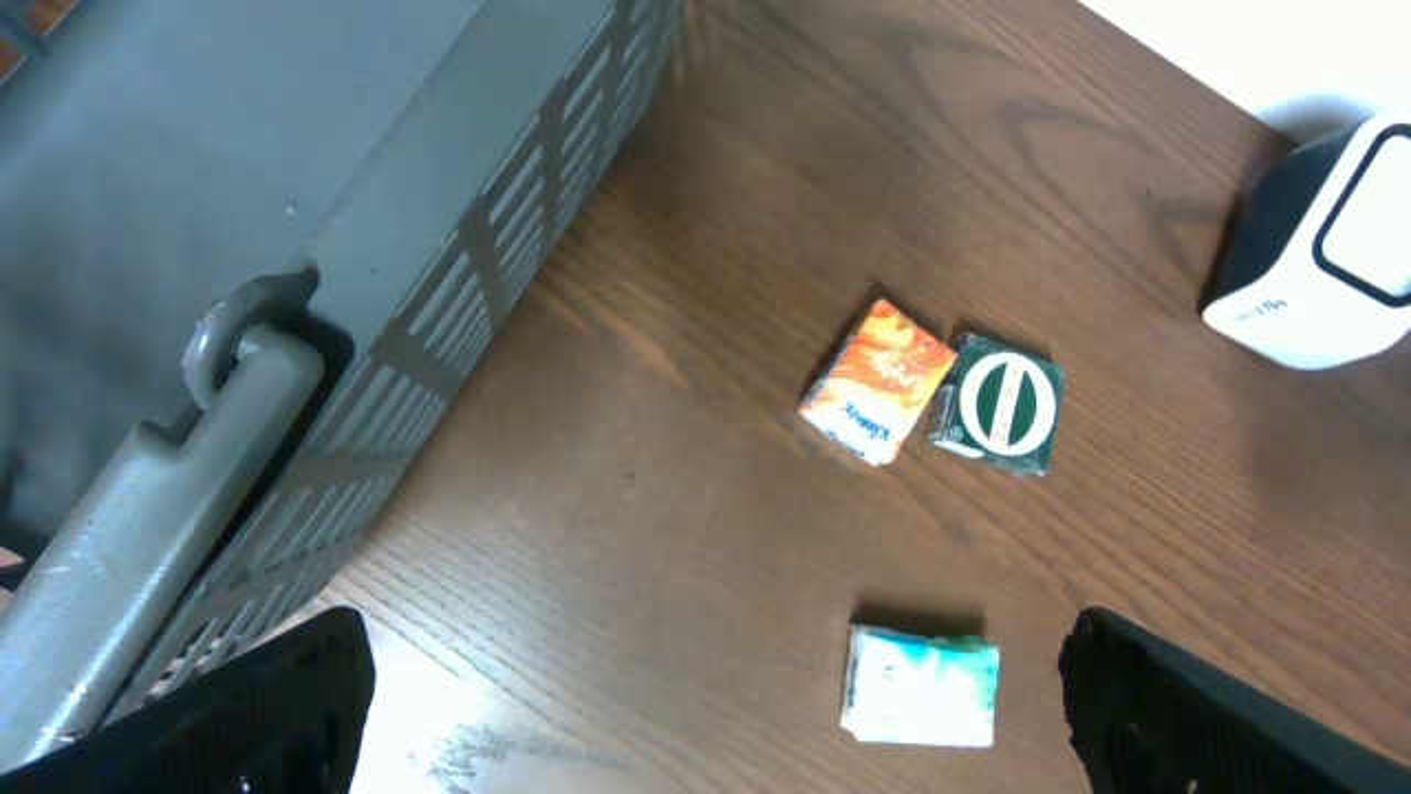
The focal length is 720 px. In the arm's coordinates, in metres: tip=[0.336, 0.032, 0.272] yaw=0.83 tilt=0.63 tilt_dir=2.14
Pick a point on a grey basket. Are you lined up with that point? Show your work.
Grey basket: at (424, 210)
Spot straight below the gripper: (604, 545)
Offset right in the image ≈ -0.056 m
Offset up in the image ≈ 0.091 m
Image right, in the arm's axes = (cos(yaw), sin(yaw)) = (cos(0.83), sin(0.83)) = (0.675, 0.738)
Image up, in the arm's axes = (-sin(yaw), cos(yaw)) = (-0.738, 0.675)
Move = offset right × image right + offset up × image up = -0.056 × (0.675, 0.738) + 0.091 × (-0.738, 0.675) = (-0.105, 0.020) m
Goal = tip + move = (0.336, 0.032) + (-0.105, 0.020) = (0.231, 0.052) m
Distance to move = √((-0.105)² + 0.020²) = 0.107 m
Lined up (within 0.02 m)? 0.107 ≥ 0.02, so no
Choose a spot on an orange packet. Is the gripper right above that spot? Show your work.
Orange packet: at (869, 395)
Spot straight below the gripper: (604, 545)
Offset right in the image ≈ 0.131 m
Offset up in the image ≈ 0.078 m
Image right, in the arm's axes = (cos(yaw), sin(yaw)) = (cos(0.83), sin(0.83)) = (0.675, 0.738)
Image up, in the arm's axes = (-sin(yaw), cos(yaw)) = (-0.738, 0.675)
Move = offset right × image right + offset up × image up = 0.131 × (0.675, 0.738) + 0.078 × (-0.738, 0.675) = (0.031, 0.149) m
Goal = tip + move = (0.336, 0.032) + (0.031, 0.149) = (0.367, 0.181) m
Distance to move = √(0.031² + 0.149²) = 0.152 m
Lined up (within 0.02 m)? 0.152 ≥ 0.02, so no
